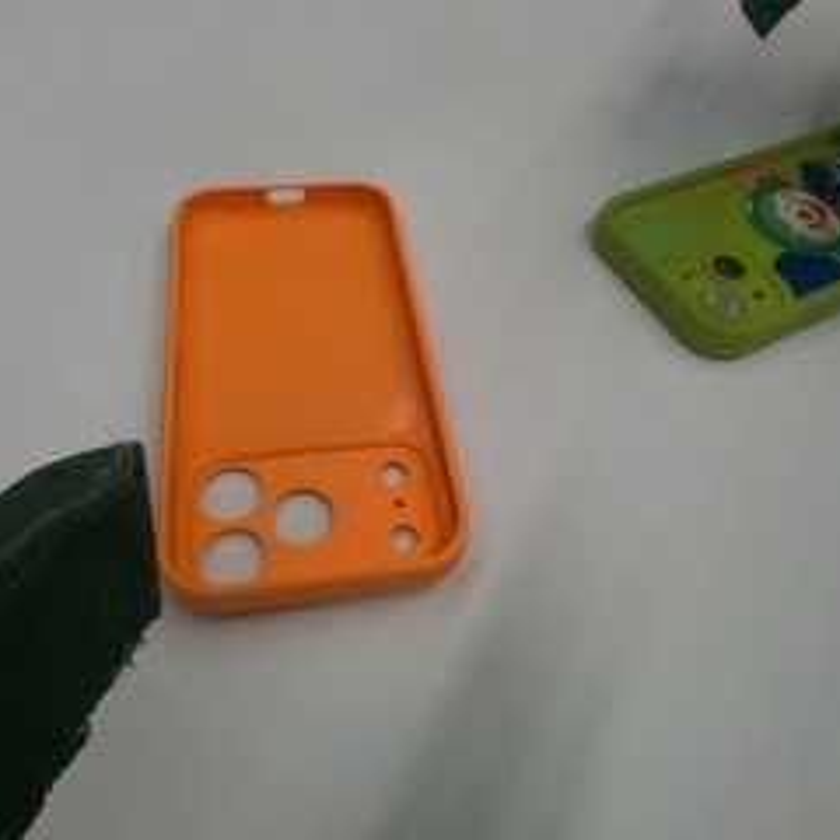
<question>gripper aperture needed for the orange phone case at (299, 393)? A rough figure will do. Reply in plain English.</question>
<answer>From the image, the width of the orange phone case at (299, 393) is estimated at 8 cm.</answer>
